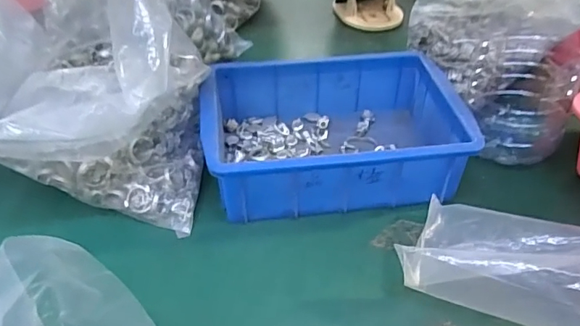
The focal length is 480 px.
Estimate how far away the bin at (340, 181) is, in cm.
48.4
